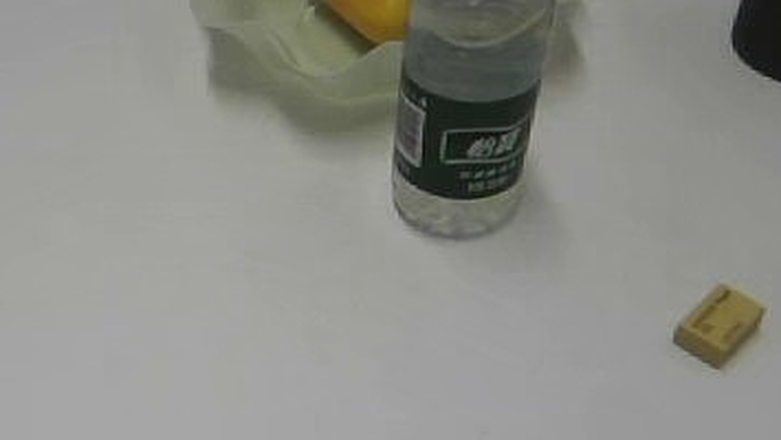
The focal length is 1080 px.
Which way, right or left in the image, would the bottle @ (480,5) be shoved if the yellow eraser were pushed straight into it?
left
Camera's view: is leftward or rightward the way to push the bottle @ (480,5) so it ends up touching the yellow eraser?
rightward
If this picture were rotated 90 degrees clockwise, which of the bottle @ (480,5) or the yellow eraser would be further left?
the yellow eraser
